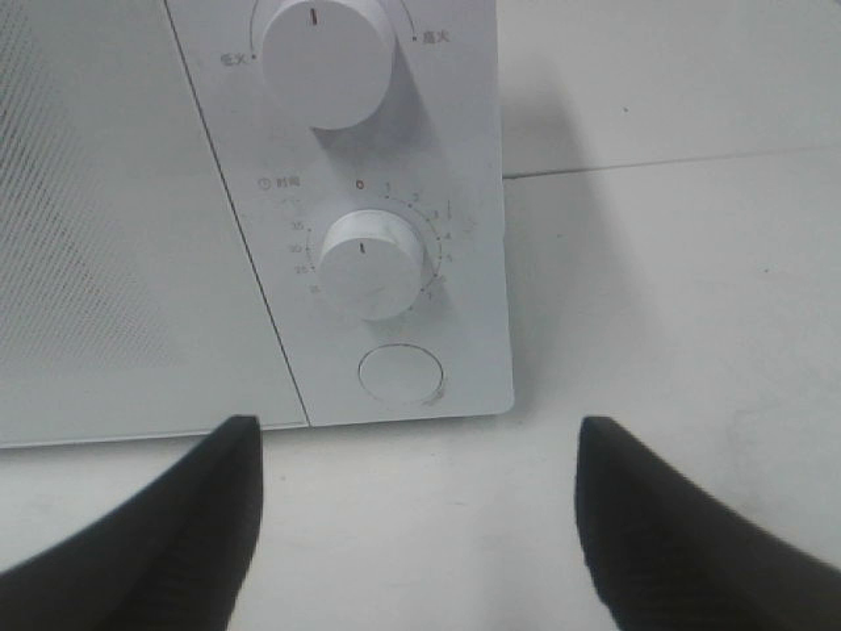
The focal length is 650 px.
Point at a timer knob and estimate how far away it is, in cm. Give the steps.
Location: (371, 260)
Endpoints: (359, 319), (385, 212)
Apparent size = sqrt((385 - 359)^2 + (319 - 212)^2) = 110 px
True size ≈ 4.0 cm
Distance from the camera = focal length * true size / apparent size = 650 * 4.0 / 110 = 23.6 cm
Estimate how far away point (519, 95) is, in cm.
62.5
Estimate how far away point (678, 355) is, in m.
0.329
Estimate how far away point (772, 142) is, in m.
0.496
